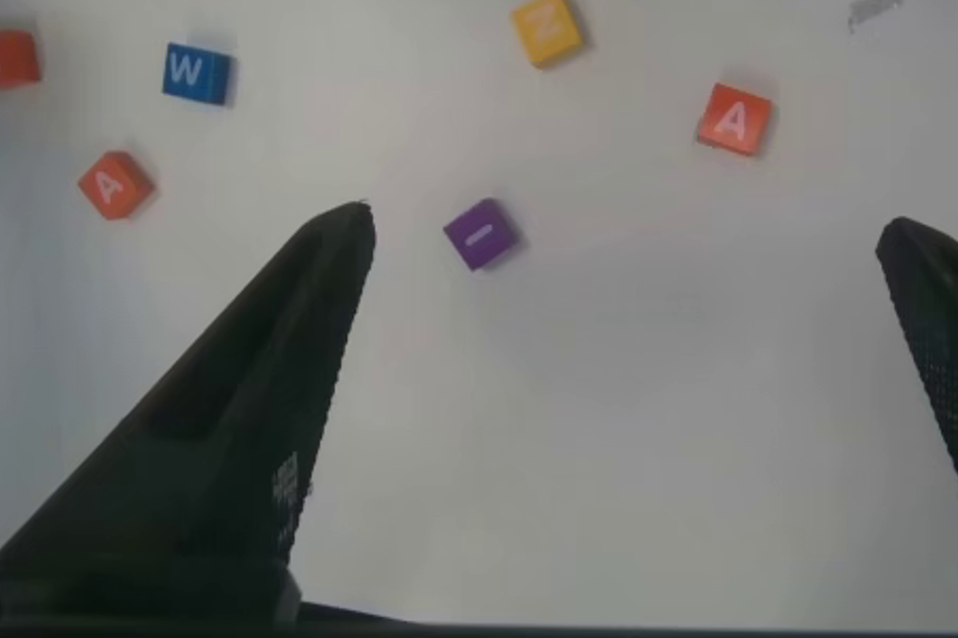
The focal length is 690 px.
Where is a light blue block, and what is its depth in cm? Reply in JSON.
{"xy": [198, 66], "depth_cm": 38.8}
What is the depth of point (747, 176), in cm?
36.9
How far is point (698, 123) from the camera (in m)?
0.36
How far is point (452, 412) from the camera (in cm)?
41.1
